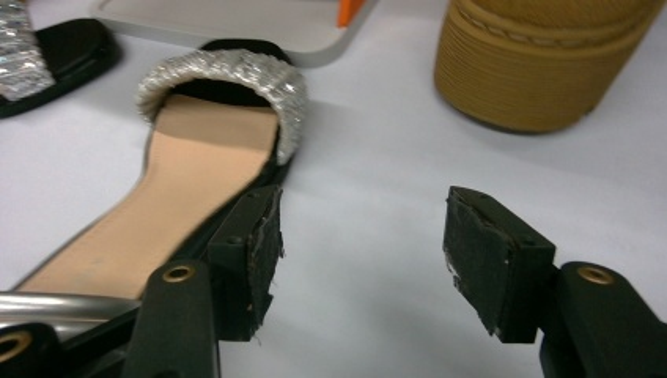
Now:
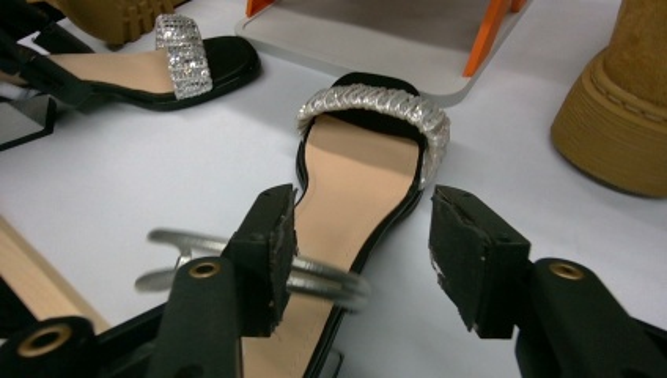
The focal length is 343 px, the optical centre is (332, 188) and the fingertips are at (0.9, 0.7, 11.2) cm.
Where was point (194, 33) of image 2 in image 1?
[19, 18]
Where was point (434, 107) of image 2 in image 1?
[276, 63]
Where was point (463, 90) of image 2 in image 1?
[339, 43]
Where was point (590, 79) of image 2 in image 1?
[454, 4]
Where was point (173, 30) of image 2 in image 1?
out of view
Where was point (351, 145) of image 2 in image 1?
[204, 125]
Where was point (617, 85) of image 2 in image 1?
[477, 6]
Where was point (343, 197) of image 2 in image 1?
[180, 188]
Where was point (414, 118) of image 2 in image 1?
[248, 79]
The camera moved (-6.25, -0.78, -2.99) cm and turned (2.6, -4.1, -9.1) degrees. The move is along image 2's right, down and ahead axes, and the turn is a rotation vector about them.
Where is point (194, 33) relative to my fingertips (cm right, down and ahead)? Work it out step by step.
Match in image 1: (19, 18)
Lens distortion: small
With the camera's turn undone = (19, 18) rotated by (-2.6, 4.1, 9.1) degrees = (94, 4)
Shift in x = 94 - 194 = -100 px
Pixels from centre = 94 - 332 = -238 px
Depth = (focal length * move right - pixels from centre * move ahead) / shift = (343 * (-6.25) - (-238) * (-2.99)) / (-100) = (-2143.75 - 711.62) / (-100) = -2855.37 / (-100) = 28.6 cm
Right of the camera: about -11.6 cm
Down from the camera: about -13.0 cm
Offset = (right, down, depth) - fingertips = (-11.6, -13.0, 28.6) - (0.9, 0.7, 11.2) = (-12.5, -13.7, 17.4) cm
Would the fingertips close on that exact spot? no
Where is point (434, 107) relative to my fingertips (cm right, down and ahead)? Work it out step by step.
Match in image 1: (276, 63)
Lens distortion: small
With the camera's turn undone = (276, 63) rotated by (-2.6, 4.1, 9.1) degrees = (320, 76)
Shift in x = 320 - 434 = -114 px
Pixels from centre = 320 - 332 = -12 px
Depth = (focal length * move right - pixels from centre * move ahead) / shift = (343 * (-6.25) - (-12) * (-2.99)) / (-114) = (-2143.75 - 35.88) / (-114) = -2179.63 / (-114) = 19.1 cm
Right of the camera = (x - centre x) * depth / focal length = (434 - 332) * 19.1 / 343 = 5.7 cm
Down from the camera = (y - centre y) * depth / focal length = (107 - 188) * 19.1 / 343 = -4.5 cm
Offset = (right, down, depth) - fingertips = (5.7, -4.5, 19.1) - (0.9, 0.7, 11.2) = (4.8, -5.2, 7.9) cm
Would the fingertips close on that exact spot? no
